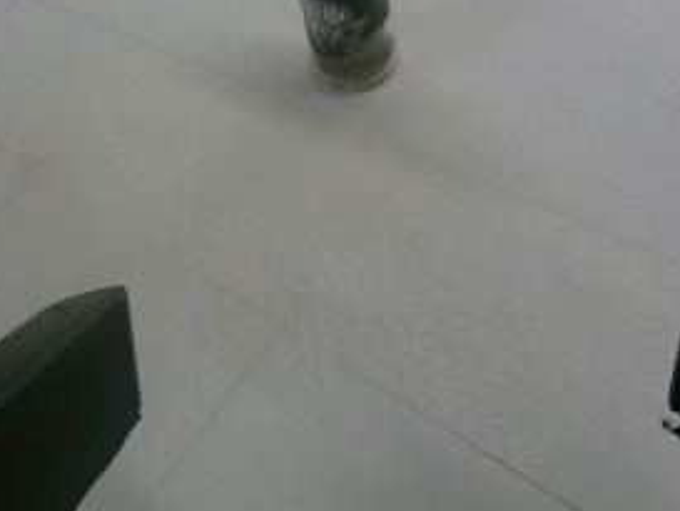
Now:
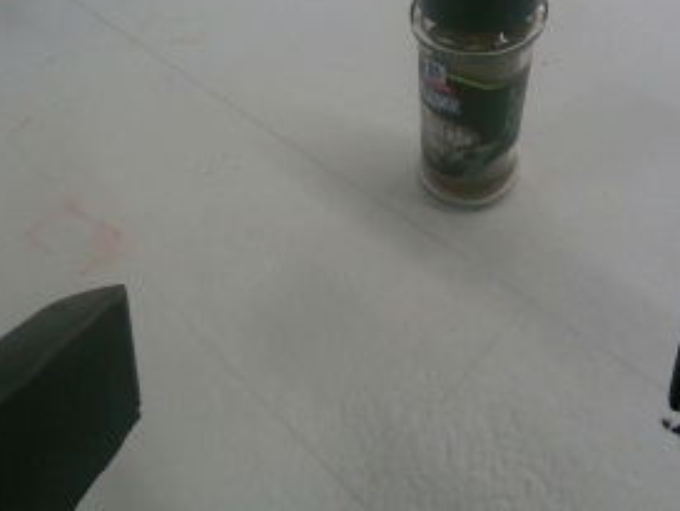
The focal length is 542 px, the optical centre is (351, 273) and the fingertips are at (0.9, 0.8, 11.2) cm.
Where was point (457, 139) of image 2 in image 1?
[333, 17]
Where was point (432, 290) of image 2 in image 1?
[333, 158]
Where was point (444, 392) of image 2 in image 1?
[351, 234]
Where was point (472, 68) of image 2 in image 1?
out of view
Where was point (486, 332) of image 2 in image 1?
[383, 183]
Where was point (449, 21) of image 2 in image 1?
out of view
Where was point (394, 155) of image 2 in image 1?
[288, 57]
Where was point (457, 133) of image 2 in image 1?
[331, 10]
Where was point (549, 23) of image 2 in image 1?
out of view
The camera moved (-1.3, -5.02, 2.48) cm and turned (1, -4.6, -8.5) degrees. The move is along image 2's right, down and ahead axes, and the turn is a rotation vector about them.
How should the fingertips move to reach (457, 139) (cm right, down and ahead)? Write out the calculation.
Match in image 1: (333, 17)
Lens distortion: small
Corrected for the turn = (333, 17) rotated by (-1, 4.6, 8.5) degrees = (414, 31)
Shift in y = 31 - 139 = -108 px
Pixels from centre = 31 - 273 = -242 px
Depth = (focal length × move down - pixels from centre × move ahead) / shift = (542 × (-5.02) - (-242) × 2.48) / (-108) = (-2720.84 - (-600.16)) / (-108) = -2120.68 / (-108) = 19.6 cm
Right of the camera = (x - centre x) × depth / focal length = (457 - 351) × 19.6 / 542 = 3.8 cm
Down from the camera = (y - centre y) × depth / focal length = (139 - 273) × 19.6 / 542 = -4.8 cm
From the fingertips = (right, down, depth) - fingertips = (3.8, -4.8, 19.6) - (0.9, 0.8, 11.2) = (2.9, -5.6, 8.4) cm
Between the fingers? no
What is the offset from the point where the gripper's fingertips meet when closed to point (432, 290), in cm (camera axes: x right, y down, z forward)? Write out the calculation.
Match in image 1: (333, 158)
Lens distortion: small
Corrected for the turn = (333, 158) rotated by (-1, 4.6, 8.5) degrees = (393, 169)
Shift in y = 169 - 290 = -121 px
Pixels from centre = 169 - 273 = -104 px
Depth = (focal length × move down - pixels from centre × move ahead) / shift = (542 × (-5.02) - (-104) × 2.48) / (-121) = (-2720.84 - (-257.92)) / (-121) = -2462.92 / (-121) = 20.4 cm
Right of the camera = (x - centre x) × depth / focal length = (432 - 351) × 20.4 / 542 = 3.0 cm
Down from the camera = (y - centre y) × depth / focal length = (290 - 273) × 20.4 / 542 = 0.6 cm
From the fingertips = (right, down, depth) - fingertips = (3.0, 0.6, 20.4) - (0.9, 0.8, 11.2) = (2.1, -0.2, 9.2) cm
Between the fingers? no
